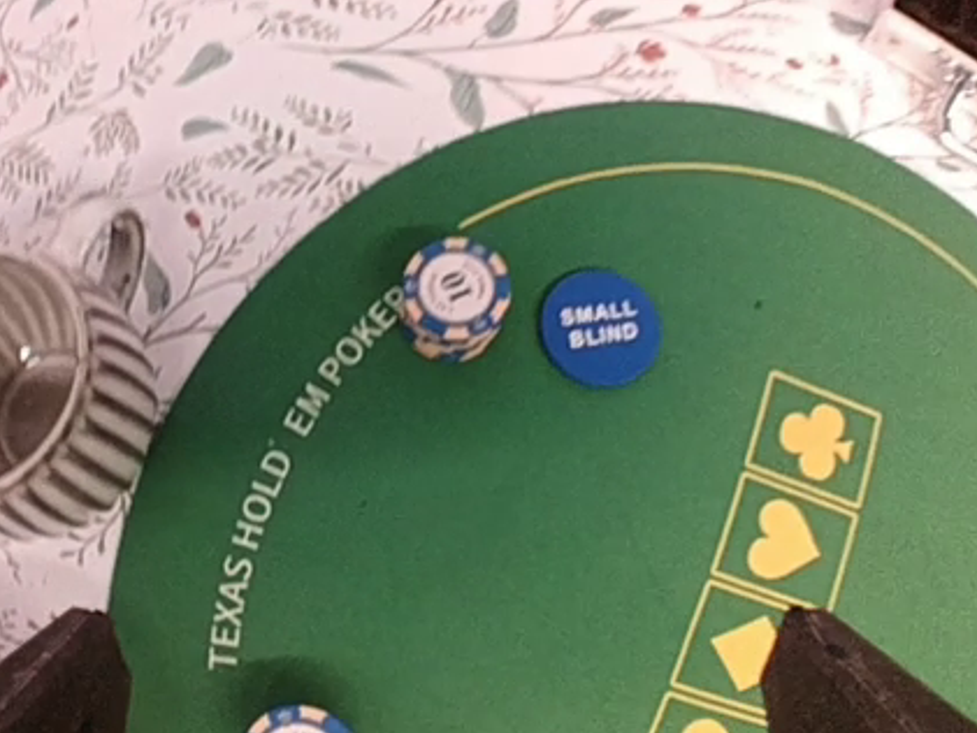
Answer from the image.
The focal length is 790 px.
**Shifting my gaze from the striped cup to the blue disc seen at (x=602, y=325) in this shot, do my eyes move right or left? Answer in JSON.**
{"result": "right"}

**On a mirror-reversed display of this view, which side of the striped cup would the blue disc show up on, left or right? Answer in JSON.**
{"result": "left"}

